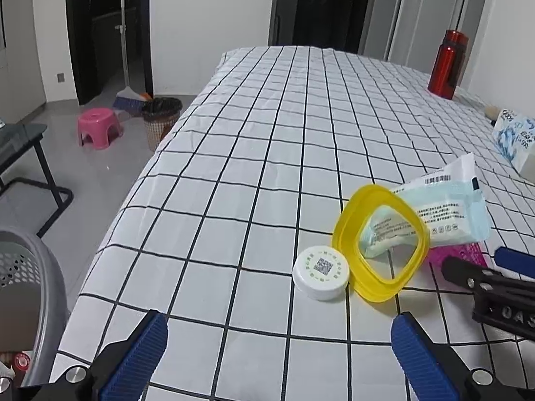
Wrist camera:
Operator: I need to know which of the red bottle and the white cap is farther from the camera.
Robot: The red bottle is farther.
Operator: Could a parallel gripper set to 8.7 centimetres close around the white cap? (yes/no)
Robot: Yes.
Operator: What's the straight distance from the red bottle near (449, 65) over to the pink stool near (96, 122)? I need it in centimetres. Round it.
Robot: Estimated: 181 centimetres.
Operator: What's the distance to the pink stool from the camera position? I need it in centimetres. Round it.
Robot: 149 centimetres or so.
